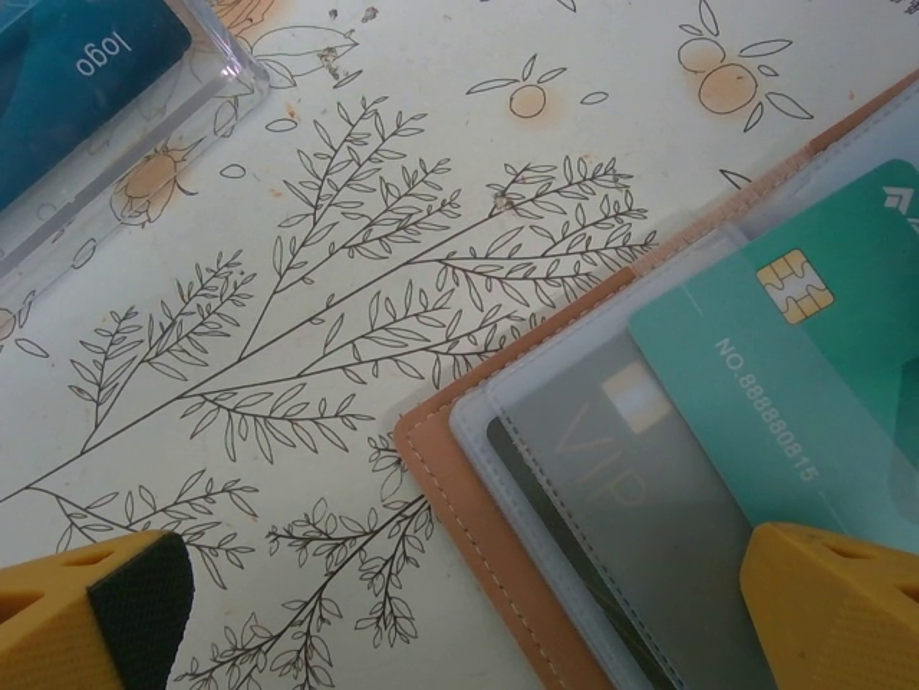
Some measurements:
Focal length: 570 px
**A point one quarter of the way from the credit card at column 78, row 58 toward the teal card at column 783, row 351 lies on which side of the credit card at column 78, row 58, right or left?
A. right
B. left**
A

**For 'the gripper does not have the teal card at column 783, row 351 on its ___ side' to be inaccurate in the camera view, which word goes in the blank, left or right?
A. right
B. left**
A

